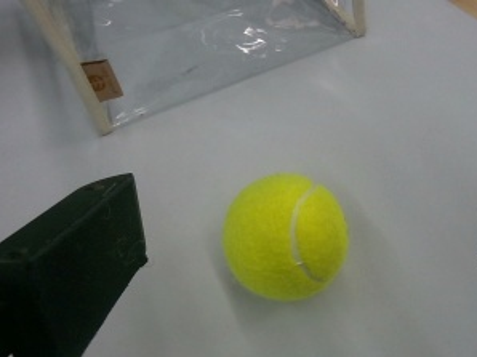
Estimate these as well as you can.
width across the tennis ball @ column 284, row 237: 6 cm
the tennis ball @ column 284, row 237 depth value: 16 cm
